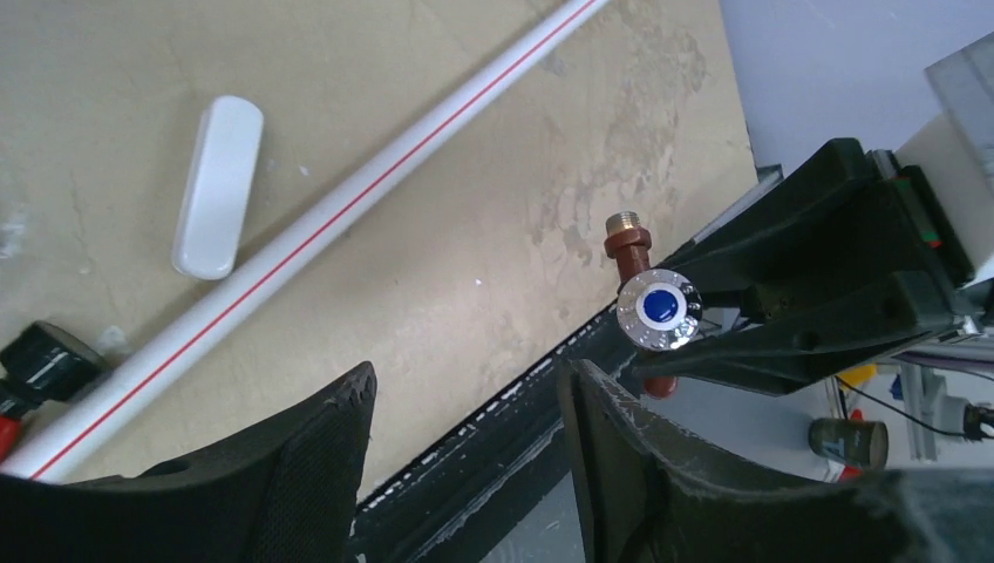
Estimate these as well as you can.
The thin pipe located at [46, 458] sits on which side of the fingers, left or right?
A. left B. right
A
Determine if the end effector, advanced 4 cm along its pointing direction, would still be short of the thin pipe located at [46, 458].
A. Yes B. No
B
